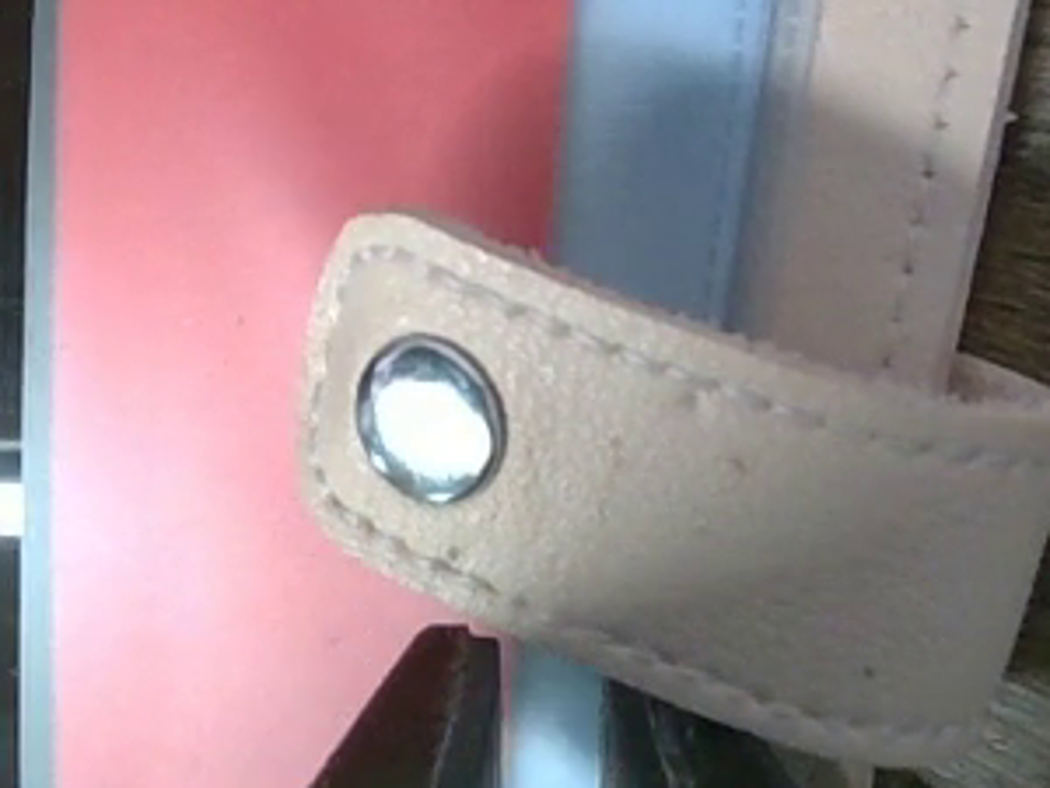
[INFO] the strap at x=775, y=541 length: 1.6 inches
